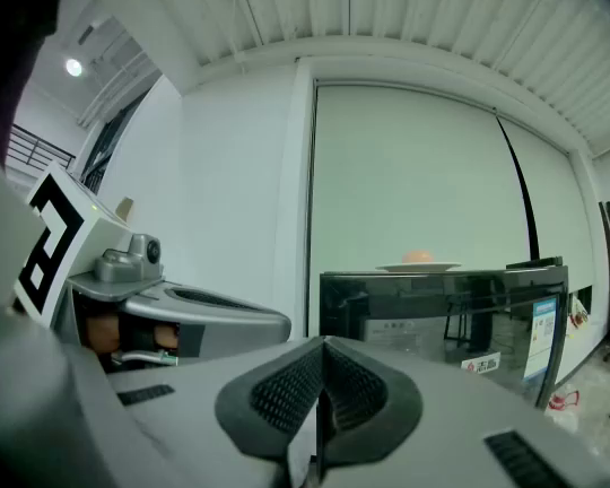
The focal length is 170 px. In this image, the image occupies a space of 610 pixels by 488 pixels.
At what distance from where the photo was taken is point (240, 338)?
91mm

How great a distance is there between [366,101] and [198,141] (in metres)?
1.286

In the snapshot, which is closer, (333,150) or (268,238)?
(268,238)

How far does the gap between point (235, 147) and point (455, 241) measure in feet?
4.791

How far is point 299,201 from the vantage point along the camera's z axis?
81.3 cm

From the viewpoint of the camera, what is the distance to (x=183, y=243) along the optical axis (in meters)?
0.882

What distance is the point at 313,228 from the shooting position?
0.930 m

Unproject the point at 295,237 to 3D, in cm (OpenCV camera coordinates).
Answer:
(-4.2, -2.7, 74.7)

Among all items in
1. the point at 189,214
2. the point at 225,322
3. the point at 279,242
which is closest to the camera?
the point at 225,322

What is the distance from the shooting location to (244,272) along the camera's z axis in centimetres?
77.3

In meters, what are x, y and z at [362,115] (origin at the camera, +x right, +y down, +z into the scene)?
(0.390, -0.935, 1.029)

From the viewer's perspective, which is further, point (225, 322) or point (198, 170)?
point (198, 170)

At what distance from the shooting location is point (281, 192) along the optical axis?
0.795 meters

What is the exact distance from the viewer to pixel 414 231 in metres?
0.857

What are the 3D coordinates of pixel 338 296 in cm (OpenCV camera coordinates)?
(4.2, 6.8, 21.2)

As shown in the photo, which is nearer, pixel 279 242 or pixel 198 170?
pixel 279 242

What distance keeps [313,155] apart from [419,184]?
693mm

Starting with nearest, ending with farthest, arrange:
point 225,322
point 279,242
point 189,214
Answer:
point 225,322
point 279,242
point 189,214

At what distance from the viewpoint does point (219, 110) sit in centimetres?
107.9

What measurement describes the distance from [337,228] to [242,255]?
506 millimetres

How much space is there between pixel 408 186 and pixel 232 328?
3.674 feet

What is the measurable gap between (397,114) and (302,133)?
0.801m

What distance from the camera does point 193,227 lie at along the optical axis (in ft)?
2.916
